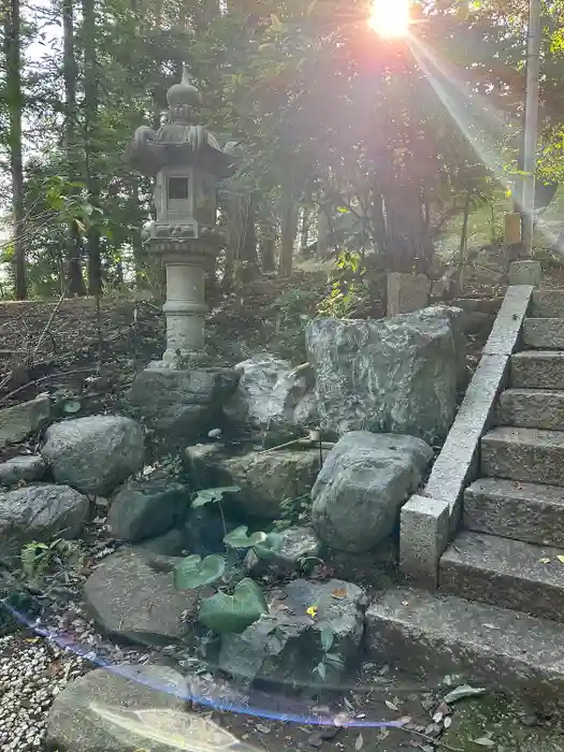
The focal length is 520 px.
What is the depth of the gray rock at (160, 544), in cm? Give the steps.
Edge pixels: (140, 548), (181, 531)
Actual size ≈ 30.6 cm
Size in the image = √((181 − 140)² + (548 − 531)²) = 44 px
Depth = focal length × actual size ÷ size in the image = 520 × 30.6 ÷ 44 = 361.6 cm
